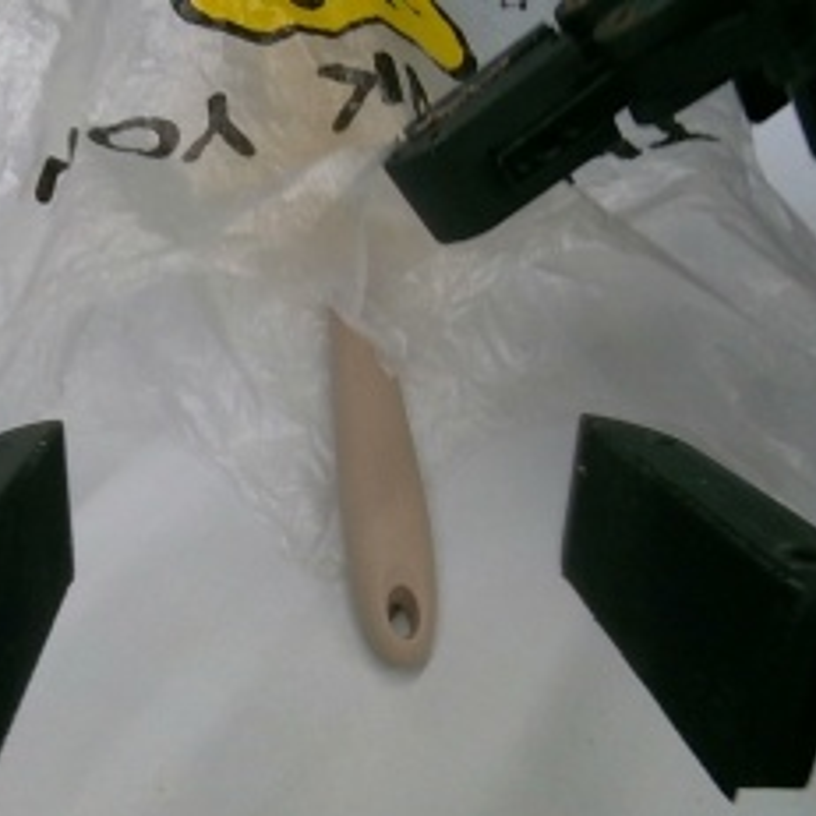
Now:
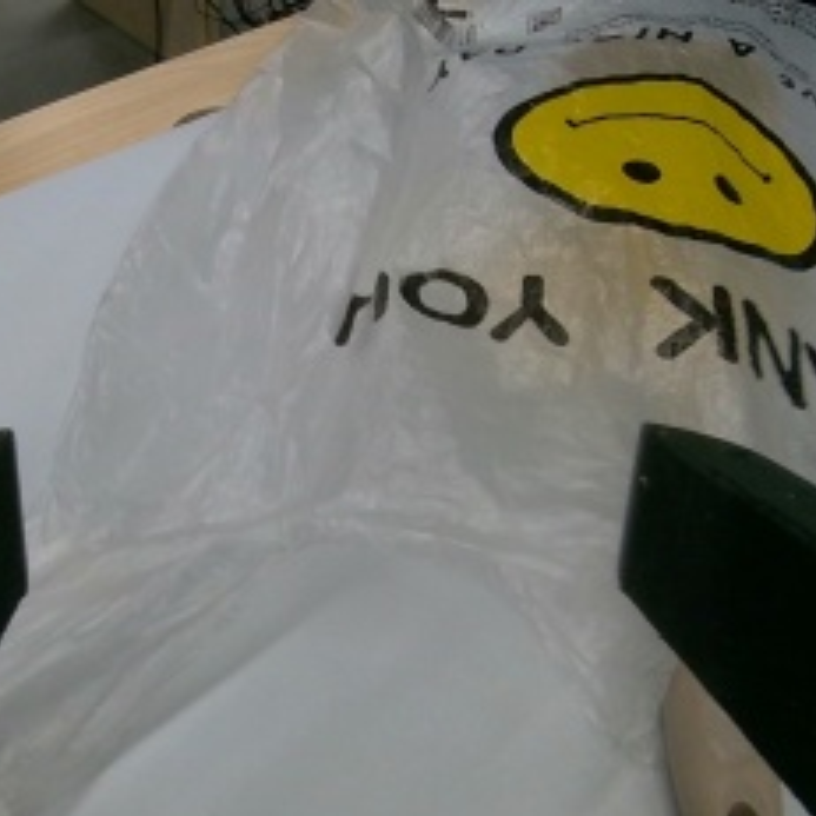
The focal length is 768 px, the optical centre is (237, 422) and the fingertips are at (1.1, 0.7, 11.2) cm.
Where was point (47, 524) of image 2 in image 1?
out of view
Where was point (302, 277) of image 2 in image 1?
out of view
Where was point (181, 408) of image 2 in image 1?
out of view
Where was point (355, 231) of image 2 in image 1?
[36, 81]
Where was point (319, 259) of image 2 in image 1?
[0, 111]
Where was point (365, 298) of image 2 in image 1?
[63, 159]
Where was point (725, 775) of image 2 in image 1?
[386, 556]
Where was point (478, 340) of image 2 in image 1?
[171, 166]
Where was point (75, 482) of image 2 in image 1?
out of view
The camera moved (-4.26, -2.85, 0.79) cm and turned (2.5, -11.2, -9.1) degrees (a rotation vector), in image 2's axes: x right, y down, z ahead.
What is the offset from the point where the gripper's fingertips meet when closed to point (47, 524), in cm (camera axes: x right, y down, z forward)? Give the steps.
In image 1: out of view, so can't triangulate
Estimated depth ≈ 23.2 cm
Right of the camera = (x − centre x) × depth / focal length = (47 − 237) × 23.2 / 768 = -5.7 cm
Down from the camera = (y − centre y) × depth / focal length = (524 − 422) × 23.2 / 768 = 3.1 cm
From the fingertips = (right, down, depth) − fingertips = (-5.7, 3.1, 23.2) − (1.1, 0.7, 11.2) = (-6.8, 2.4, 12.0) cm
Between the fingers? no
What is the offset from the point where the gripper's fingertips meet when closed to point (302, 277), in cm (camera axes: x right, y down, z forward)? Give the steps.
In image 1: out of view, so can't triangulate
Estimated depth ≈ 28.0 cm
Right of the camera = (x − centre x) × depth / focal length = (302 − 237) × 28.0 / 768 = 2.4 cm
Down from the camera = (y − centre y) × depth / focal length = (277 − 422) × 28.0 / 768 = -5.3 cm
From the fingertips = (right, down, depth) − fingertips = (2.4, -5.3, 28.0) − (1.1, 0.7, 11.2) = (1.3, -6.0, 16.8) cm
Between the fingers? no
